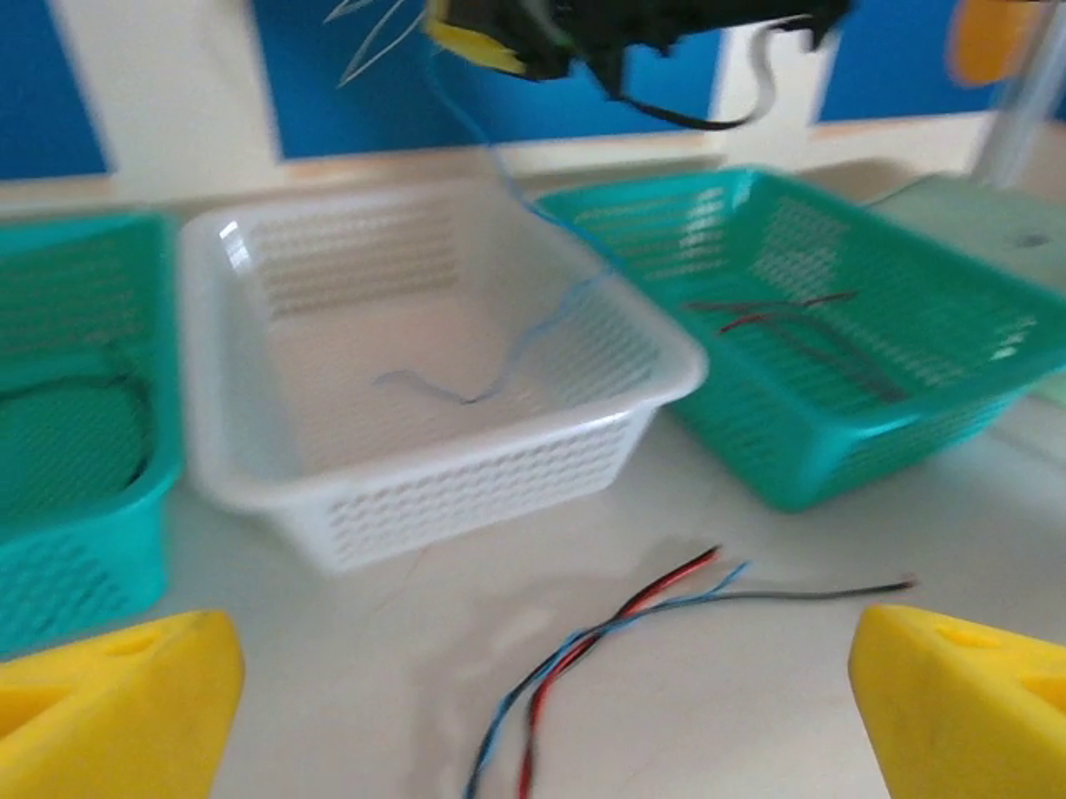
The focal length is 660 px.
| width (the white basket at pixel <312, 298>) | 26.8 centimetres |
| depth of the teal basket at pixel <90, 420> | 46.3 centimetres |
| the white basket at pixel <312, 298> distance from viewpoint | 56.6 centimetres |
